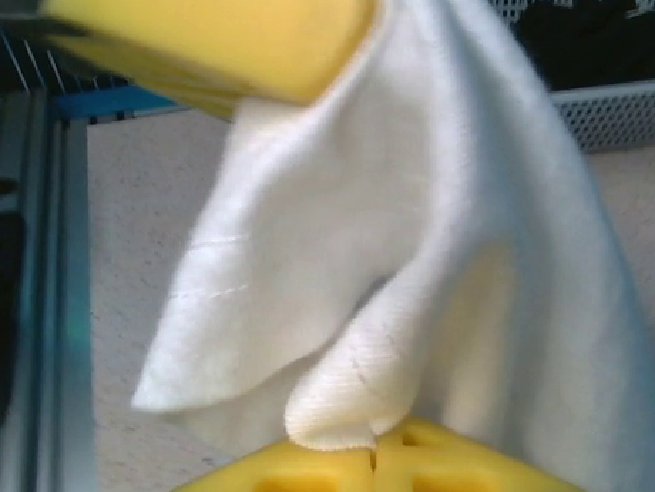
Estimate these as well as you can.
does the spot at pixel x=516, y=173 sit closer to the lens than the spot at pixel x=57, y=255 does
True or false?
true
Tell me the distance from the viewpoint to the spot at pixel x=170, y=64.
roughly 6.9 cm
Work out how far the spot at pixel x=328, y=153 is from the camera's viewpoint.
roughly 7.0 cm
